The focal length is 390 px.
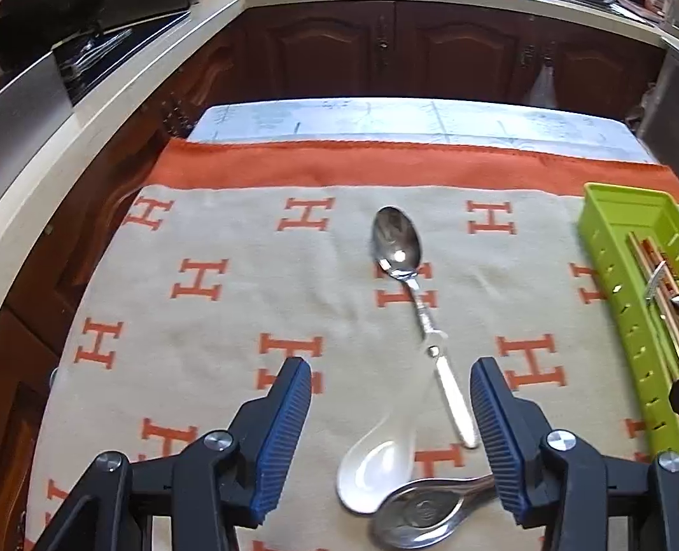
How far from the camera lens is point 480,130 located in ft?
1.427

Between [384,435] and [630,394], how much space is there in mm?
181

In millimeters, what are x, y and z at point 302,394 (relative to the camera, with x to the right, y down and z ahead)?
(-11, 35, 112)

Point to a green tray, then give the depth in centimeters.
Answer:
(606, 241), 26.3 centimeters

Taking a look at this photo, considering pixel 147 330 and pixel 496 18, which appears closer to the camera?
pixel 147 330

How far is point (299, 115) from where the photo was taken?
0.473 meters

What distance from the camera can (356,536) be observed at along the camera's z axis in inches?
7.37

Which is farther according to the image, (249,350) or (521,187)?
(521,187)

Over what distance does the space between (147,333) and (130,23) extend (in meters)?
0.766

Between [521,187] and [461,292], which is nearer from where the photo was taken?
[461,292]

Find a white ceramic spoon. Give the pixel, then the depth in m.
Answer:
(374, 464), 0.207 m

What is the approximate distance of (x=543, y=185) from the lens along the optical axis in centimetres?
35.8

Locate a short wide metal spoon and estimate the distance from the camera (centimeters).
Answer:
(425, 511), 18.8 centimeters

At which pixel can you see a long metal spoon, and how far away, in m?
[417, 305], 0.280 m

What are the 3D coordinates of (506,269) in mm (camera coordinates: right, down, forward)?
(134, -5, 295)

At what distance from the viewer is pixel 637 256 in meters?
0.286

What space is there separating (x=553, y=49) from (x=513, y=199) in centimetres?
67.5

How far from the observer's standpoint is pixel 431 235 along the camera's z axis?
0.323m

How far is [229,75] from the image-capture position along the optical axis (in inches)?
28.70

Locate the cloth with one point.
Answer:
[224,318]

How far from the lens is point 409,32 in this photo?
0.740 m

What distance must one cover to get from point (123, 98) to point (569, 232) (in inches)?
20.00
